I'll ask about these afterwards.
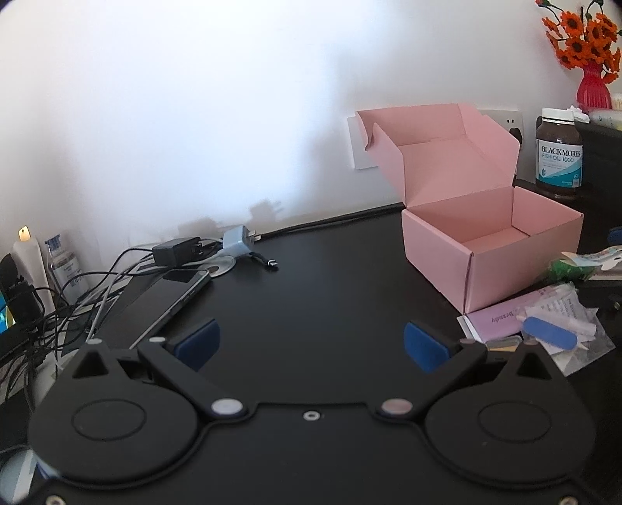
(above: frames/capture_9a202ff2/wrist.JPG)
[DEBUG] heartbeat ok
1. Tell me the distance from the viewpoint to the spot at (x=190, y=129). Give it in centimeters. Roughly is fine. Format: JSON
{"value_cm": 41}
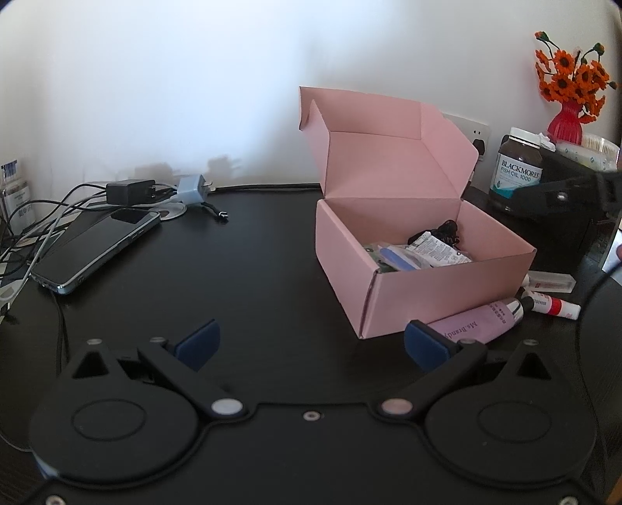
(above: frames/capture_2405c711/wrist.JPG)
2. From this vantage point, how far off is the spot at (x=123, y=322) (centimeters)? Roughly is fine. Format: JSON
{"value_cm": 18}
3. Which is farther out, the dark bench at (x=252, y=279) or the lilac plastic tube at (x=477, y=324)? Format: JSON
{"value": "dark bench"}
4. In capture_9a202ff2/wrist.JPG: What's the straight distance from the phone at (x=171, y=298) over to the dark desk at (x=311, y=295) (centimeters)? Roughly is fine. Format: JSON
{"value_cm": 16}
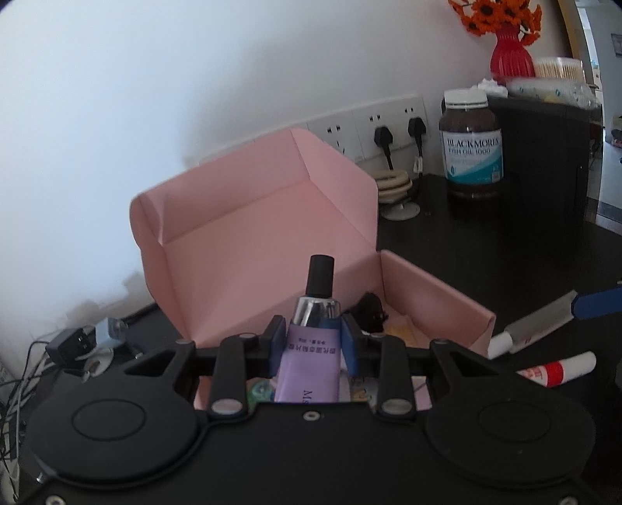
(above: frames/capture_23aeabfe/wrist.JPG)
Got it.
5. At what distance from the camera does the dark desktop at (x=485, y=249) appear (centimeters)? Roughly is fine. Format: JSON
{"value_cm": 29}
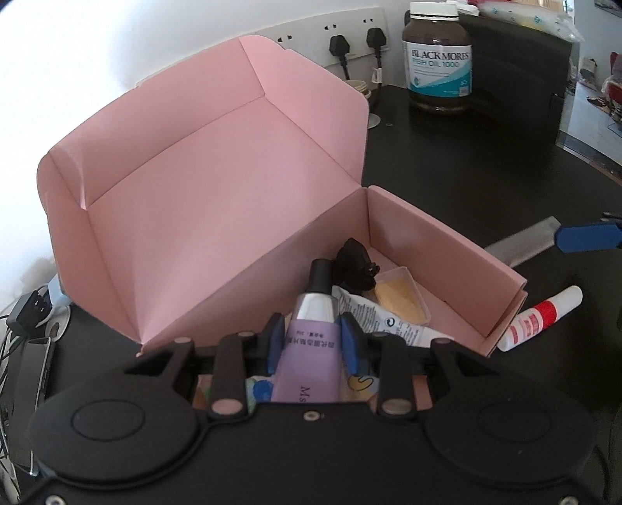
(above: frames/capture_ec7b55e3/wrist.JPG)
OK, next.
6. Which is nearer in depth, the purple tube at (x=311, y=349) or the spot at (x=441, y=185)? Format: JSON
{"value": "purple tube at (x=311, y=349)"}
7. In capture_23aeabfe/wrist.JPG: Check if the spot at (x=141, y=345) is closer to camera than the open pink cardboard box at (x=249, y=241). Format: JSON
{"value": false}
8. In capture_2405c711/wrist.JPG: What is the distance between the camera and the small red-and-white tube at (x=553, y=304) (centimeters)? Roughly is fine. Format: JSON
{"value_cm": 21}
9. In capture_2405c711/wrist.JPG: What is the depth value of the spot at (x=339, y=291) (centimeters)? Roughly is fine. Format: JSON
{"value_cm": 23}
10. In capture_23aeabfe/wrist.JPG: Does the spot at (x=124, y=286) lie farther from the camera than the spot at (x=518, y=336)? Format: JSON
{"value": true}
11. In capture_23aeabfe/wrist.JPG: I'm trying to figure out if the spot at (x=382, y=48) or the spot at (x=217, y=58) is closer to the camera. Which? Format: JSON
{"value": "spot at (x=217, y=58)"}
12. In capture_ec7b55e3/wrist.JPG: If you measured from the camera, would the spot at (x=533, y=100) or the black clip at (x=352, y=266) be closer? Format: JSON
{"value": "black clip at (x=352, y=266)"}
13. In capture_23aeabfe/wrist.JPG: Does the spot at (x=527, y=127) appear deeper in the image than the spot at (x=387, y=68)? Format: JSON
{"value": false}
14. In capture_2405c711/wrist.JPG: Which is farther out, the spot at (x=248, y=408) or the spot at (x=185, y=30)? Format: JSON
{"value": "spot at (x=185, y=30)"}
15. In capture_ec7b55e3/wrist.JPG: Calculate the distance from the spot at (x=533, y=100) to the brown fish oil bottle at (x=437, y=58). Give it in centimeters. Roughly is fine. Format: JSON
{"value_cm": 16}
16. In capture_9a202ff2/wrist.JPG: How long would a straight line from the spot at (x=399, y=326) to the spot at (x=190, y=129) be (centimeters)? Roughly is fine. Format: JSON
{"value_cm": 41}
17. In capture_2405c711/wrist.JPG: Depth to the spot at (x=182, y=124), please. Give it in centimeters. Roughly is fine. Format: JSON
{"value_cm": 40}
